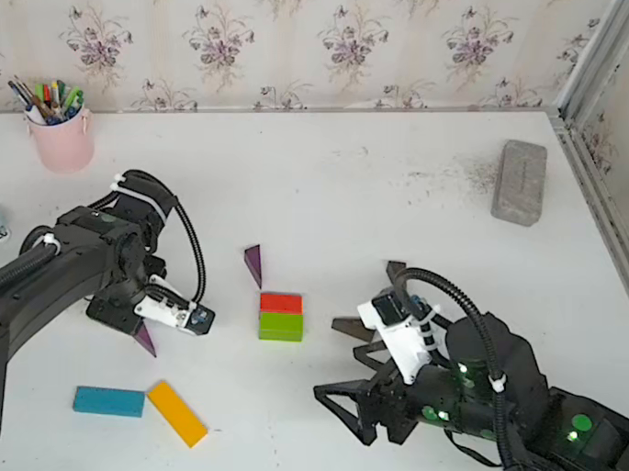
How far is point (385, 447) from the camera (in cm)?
84.8
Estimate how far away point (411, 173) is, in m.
1.15
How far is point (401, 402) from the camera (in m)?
0.66
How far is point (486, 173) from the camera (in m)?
1.14
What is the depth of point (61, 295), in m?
0.58
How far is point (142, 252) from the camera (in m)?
0.71
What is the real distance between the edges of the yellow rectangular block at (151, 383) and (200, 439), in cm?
9.7
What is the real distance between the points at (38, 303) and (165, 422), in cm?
39.0
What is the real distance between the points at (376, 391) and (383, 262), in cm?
36.4
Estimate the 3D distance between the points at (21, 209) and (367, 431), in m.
0.67
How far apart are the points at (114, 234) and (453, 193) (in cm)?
66.9
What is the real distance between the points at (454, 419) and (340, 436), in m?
0.26
